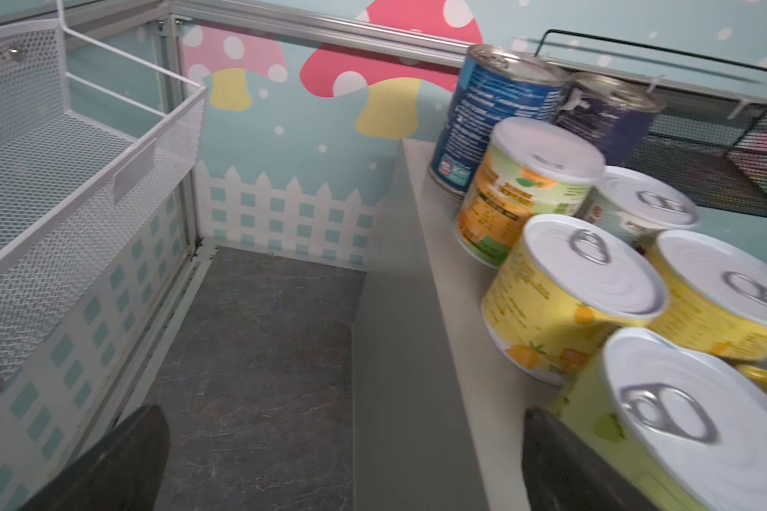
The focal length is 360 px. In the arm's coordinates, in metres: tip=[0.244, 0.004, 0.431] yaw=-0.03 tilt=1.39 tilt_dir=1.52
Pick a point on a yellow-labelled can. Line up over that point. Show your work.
Yellow-labelled can: pixel (573, 286)
Where the gripper would land: (328, 464)
Error right in the image ≈ 0.123 m
Error up in the image ≈ 0.082 m
Image right, in the arm's axes = (cos(yaw), sin(yaw)) = (cos(-0.03), sin(-0.03)) = (1.000, -0.030)
Image up, in the arm's axes = (-sin(yaw), cos(yaw)) = (0.030, 1.000)
Move = error right × image right + error up × image up = 0.123 × (1.000, -0.030) + 0.082 × (0.030, 1.000) = (0.125, 0.078) m
Goal = tip + move = (0.244, 0.004) + (0.125, 0.078) = (0.369, 0.082) m
Distance to move = √(0.125² + 0.078²) = 0.147 m
Lined up already (within 0.02 m)? 0.147 ≥ 0.02, so no
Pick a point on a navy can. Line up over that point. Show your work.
Navy can: pixel (508, 84)
Where the gripper would land: (328, 464)
Error right in the image ≈ 0.131 m
Error up in the image ≈ 0.241 m
Image right, in the arm's axes = (cos(yaw), sin(yaw)) = (cos(-0.03), sin(-0.03)) = (1.000, -0.030)
Image up, in the arm's axes = (-sin(yaw), cos(yaw)) = (0.030, 1.000)
Move = error right × image right + error up × image up = 0.131 × (1.000, -0.030) + 0.241 × (0.030, 1.000) = (0.138, 0.237) m
Goal = tip + move = (0.244, 0.004) + (0.138, 0.237) = (0.382, 0.241) m
Distance to move = √(0.138² + 0.237²) = 0.274 m
Lined up already (within 0.02 m)? 0.274 ≥ 0.02, so no
